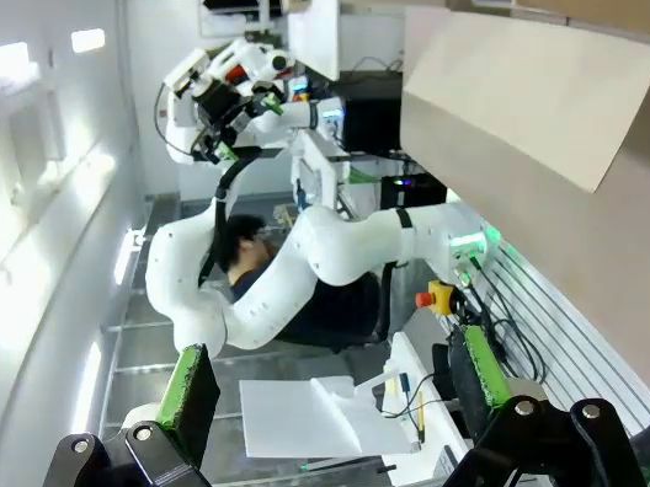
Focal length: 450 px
- depth order the surface at column 137, row 292 vs the surface at column 17, row 172 - farther: surface at column 137, row 292
- the surface at column 590, row 360 vs the surface at column 27, row 438 closest: surface at column 590, row 360
- lens-to-surface at column 53, row 331 distance (metres): 3.00
- depth reading for the surface at column 298, row 23 (metres): 2.42
- Euclidean distance the surface at column 399, row 369 to the surface at column 17, row 172 (metres): 3.03
- measured distance the surface at column 137, row 292 to the surface at column 53, row 331 (metres): 2.19
